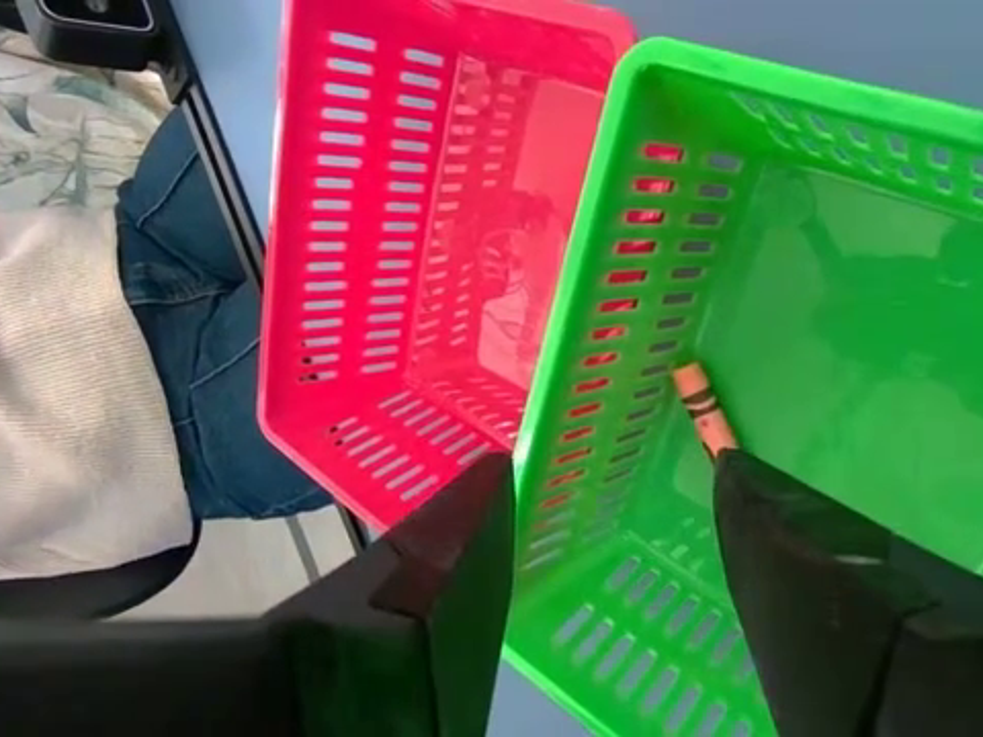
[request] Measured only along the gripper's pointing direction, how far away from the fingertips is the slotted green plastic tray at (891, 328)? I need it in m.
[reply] Something like 0.055 meters.
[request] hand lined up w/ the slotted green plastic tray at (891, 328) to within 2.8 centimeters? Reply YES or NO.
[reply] NO
